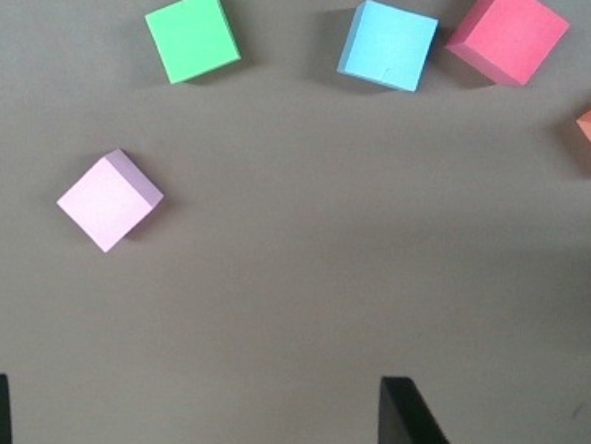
Estimate the camera's range to pixel (7, 140). (in centimetres)
=> 56.9
How far back from the lens is pixel (104, 281)? (in centimetres)
=> 60.5
So how far away from us is pixel (311, 154) in this picture? (in centimetres)
=> 58.6
Distance, pixel (311, 154) to pixel (459, 96)? (in centimetres)
=> 14.3
What's the 3D distance pixel (476, 320) to pixel (104, 281)? (in centimetres)
=> 36.2
If you stretched a string from pixel (7, 140) straight to pixel (52, 428), how long would it be? (in centimetres)
=> 29.8
